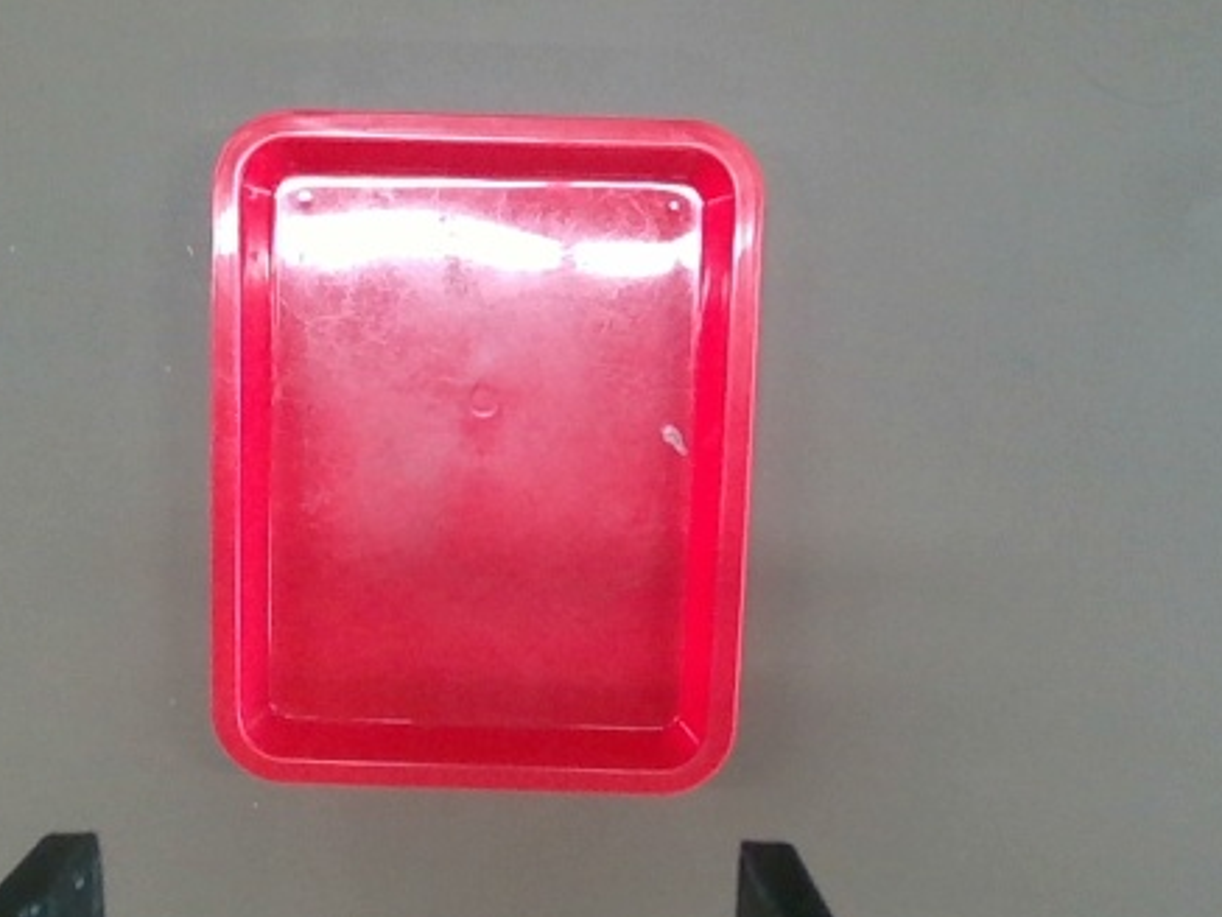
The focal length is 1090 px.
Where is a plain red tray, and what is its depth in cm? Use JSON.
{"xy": [482, 451], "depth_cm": 56.2}
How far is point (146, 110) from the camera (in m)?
0.548
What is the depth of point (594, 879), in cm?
58.7
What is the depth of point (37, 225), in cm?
55.5
